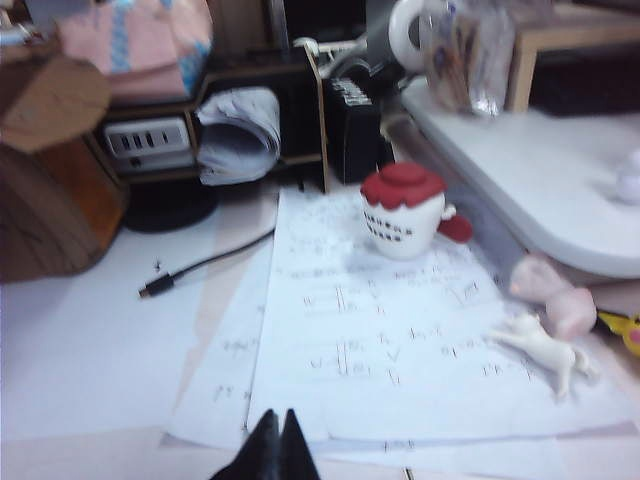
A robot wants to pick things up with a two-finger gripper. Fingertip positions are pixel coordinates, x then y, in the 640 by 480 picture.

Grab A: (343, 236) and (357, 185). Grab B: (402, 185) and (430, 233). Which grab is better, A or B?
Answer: B

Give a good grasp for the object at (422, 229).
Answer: [[354, 208], [452, 207]]

